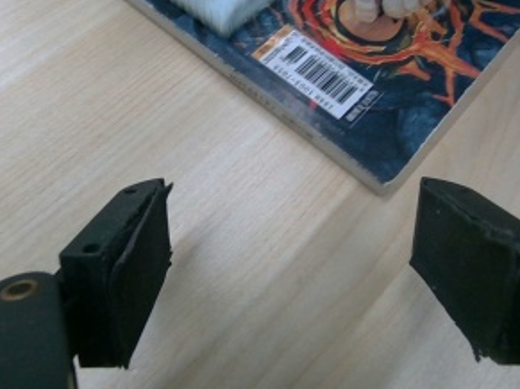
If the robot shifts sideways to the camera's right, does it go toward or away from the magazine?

toward

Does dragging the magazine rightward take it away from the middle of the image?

yes

